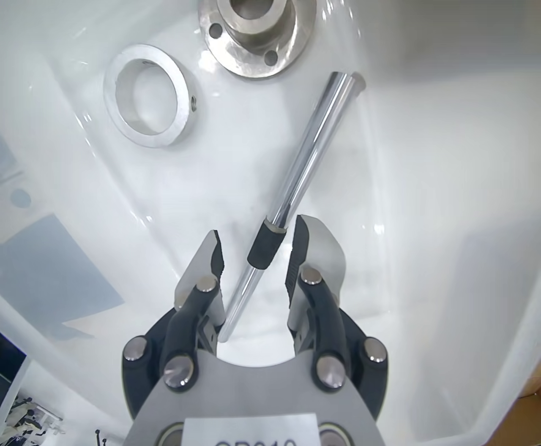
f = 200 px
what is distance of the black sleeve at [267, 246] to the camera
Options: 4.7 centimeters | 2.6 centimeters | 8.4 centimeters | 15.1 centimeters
15.1 centimeters
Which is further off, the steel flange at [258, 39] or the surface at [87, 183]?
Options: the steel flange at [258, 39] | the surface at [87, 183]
the surface at [87, 183]
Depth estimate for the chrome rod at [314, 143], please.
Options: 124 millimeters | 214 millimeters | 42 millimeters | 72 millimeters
124 millimeters
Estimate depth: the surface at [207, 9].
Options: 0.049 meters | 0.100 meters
0.100 meters
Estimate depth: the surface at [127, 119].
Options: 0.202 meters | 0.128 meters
0.128 meters
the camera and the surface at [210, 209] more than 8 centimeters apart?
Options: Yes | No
Yes
